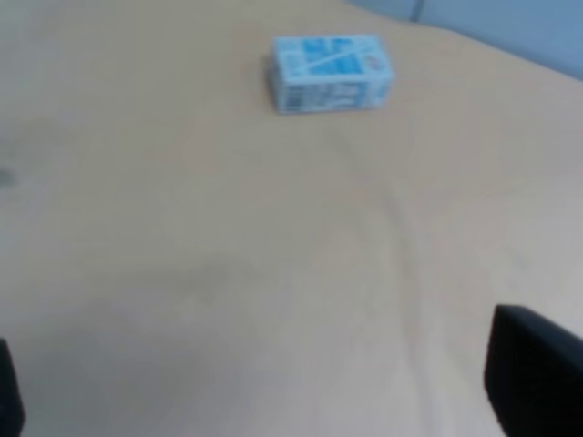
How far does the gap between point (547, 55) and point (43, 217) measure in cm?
51.4

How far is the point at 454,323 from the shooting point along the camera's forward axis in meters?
0.41

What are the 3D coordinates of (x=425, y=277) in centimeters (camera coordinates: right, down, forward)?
(9.9, 3.6, 42.9)

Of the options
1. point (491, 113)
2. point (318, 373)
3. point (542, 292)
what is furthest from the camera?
point (491, 113)

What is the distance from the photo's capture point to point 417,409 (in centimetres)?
37.2

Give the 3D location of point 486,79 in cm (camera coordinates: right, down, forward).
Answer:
(19.1, -15.1, 56.6)

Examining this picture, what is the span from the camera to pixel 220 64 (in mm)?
539

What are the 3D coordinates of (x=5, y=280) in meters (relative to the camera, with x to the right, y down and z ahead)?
(-0.204, 0.035, 0.394)

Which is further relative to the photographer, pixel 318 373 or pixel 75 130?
pixel 75 130

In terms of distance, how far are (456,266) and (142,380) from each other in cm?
24.6

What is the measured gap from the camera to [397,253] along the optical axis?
0.44 m

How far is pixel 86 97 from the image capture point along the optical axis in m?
0.50

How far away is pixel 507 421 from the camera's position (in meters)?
0.11

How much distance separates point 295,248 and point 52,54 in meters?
0.30

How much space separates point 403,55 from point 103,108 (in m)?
0.30

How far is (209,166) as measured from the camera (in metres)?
0.47

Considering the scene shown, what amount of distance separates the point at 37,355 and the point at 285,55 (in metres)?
0.31

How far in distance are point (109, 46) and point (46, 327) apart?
289 millimetres

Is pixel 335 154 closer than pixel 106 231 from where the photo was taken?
No

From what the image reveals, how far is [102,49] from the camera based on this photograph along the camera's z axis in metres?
0.54

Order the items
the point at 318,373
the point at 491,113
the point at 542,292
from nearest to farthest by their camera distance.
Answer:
the point at 318,373
the point at 542,292
the point at 491,113

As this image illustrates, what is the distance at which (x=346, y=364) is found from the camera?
0.38m
